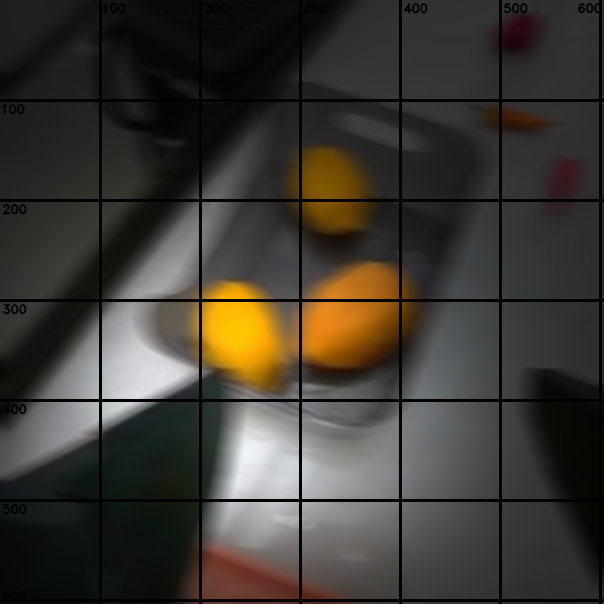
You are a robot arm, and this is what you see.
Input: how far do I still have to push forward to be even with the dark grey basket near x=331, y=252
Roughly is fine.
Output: Close to 28 cm.
